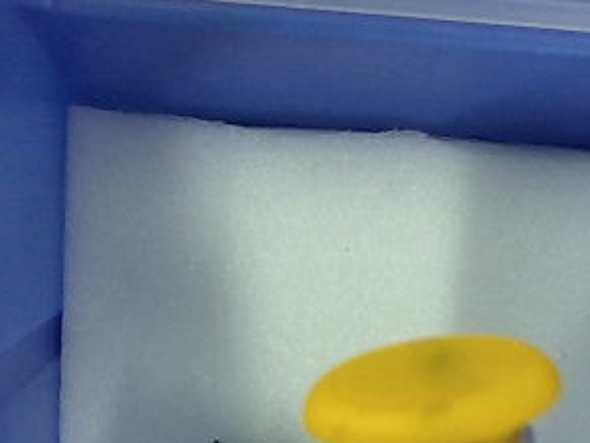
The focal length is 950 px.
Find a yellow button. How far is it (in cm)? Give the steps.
Pixel: (409, 407)
Opposite edges: (315, 434), (558, 373)
Size in pixels = √((558 − 315)² + (434 − 373)²) = 251 px
Real size ≈ 4.2 cm
Distance from the camera = focal length × real size / size in pixels = 950 × 4.2 / 251 = 15.9 cm
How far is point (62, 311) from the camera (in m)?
0.240
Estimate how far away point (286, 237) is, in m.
0.239
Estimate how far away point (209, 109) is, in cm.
23.4
